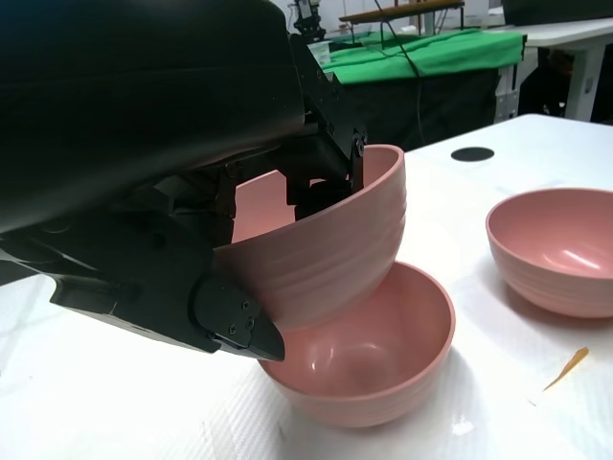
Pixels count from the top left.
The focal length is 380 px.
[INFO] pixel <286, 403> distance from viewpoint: 24.8 cm
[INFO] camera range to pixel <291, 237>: 11.5 cm
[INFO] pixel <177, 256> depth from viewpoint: 9.6 cm
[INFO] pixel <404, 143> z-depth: 91.9 cm
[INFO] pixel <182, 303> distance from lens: 9.8 cm
